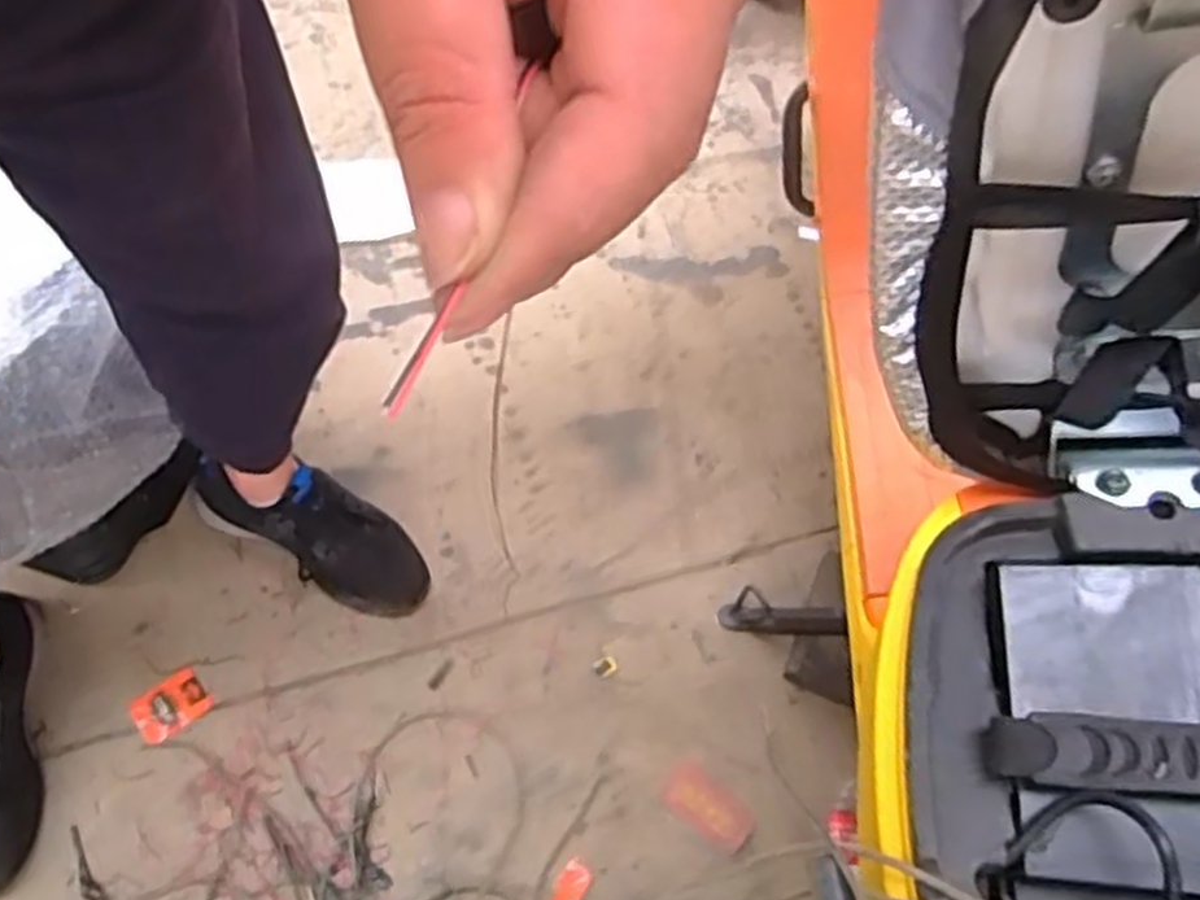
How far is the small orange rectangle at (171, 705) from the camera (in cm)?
99.8
